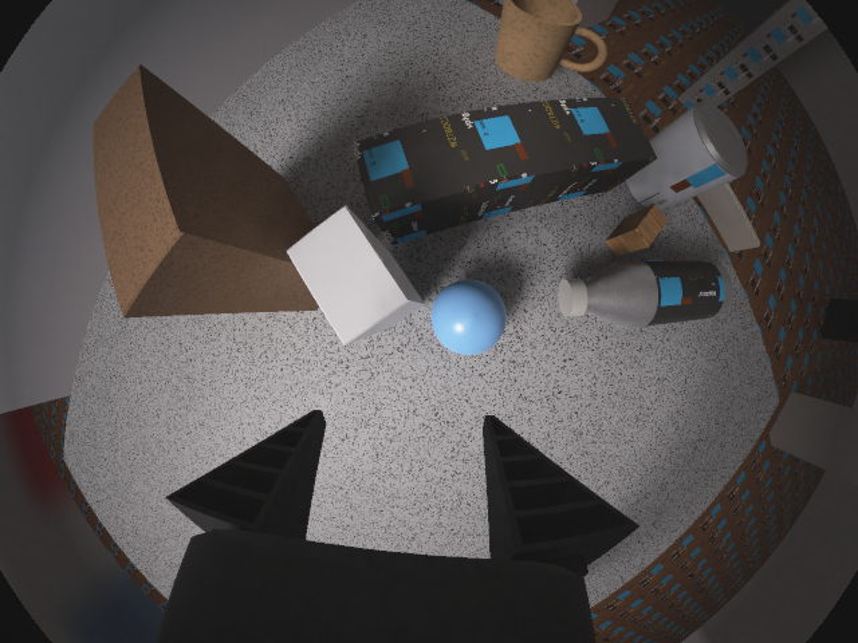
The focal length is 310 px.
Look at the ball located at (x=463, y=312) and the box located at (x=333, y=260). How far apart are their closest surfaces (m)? 0.007
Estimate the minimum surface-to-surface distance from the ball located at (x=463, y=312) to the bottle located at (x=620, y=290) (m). 0.050
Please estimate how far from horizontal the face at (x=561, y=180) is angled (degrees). 90
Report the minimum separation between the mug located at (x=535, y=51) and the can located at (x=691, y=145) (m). 0.092
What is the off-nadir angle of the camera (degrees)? 3
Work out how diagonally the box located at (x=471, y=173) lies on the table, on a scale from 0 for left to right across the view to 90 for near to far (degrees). 17
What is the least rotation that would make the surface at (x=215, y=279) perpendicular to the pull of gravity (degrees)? 90
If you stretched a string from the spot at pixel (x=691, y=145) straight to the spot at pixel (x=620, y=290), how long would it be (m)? 0.132
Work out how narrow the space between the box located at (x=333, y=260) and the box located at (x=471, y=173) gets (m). 0.008
